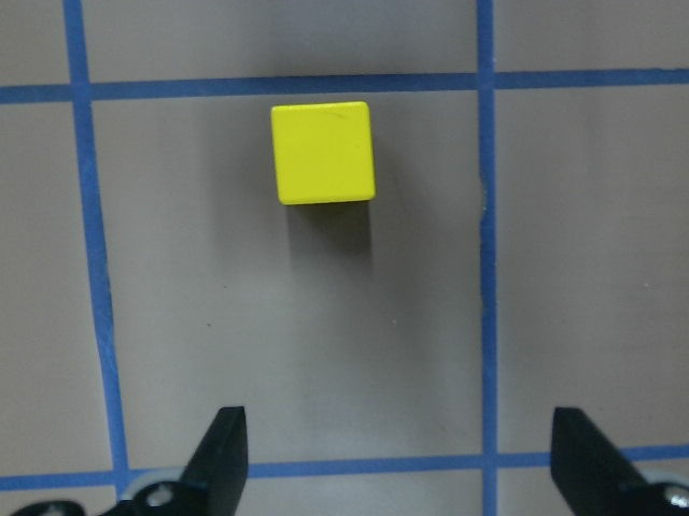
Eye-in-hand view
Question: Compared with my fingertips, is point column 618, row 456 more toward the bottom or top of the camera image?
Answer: Bottom.

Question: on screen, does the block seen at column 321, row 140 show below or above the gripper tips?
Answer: Above.

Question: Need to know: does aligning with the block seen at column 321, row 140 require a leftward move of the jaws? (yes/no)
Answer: Yes.

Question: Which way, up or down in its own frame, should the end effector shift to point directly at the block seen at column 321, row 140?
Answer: Up.

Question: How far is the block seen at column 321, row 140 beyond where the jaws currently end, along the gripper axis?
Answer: 4.4 in.

